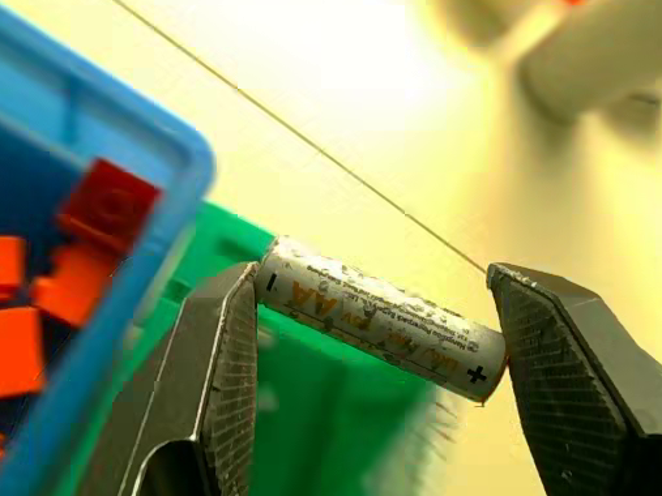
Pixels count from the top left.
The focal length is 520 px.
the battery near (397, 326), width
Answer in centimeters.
I'd estimate 1.3 centimeters.
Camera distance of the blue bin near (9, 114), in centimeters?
Roughly 20.5 centimeters from the viewpoint.
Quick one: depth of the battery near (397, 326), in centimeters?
Maybe 9.5 centimeters.
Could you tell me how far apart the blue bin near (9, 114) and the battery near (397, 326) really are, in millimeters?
Estimated: 188 millimeters.
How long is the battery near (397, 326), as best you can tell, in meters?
Estimated 0.048 meters.
